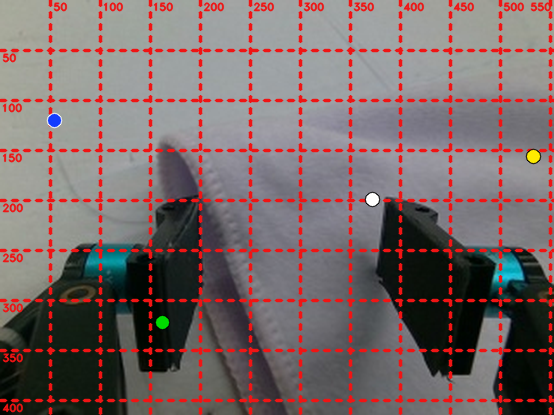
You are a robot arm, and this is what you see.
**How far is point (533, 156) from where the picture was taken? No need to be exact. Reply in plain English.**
The depth is 16 centimetres.

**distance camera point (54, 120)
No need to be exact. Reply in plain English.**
Looks like 13 centimetres.

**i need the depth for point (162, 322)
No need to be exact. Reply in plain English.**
Approximately 7 centimetres.

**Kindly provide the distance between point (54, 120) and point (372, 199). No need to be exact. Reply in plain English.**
I get 12 centimetres.

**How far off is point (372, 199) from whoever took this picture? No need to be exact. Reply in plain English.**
About 12 centimetres.

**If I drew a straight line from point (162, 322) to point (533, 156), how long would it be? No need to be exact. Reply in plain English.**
Estimated: 17 centimetres.

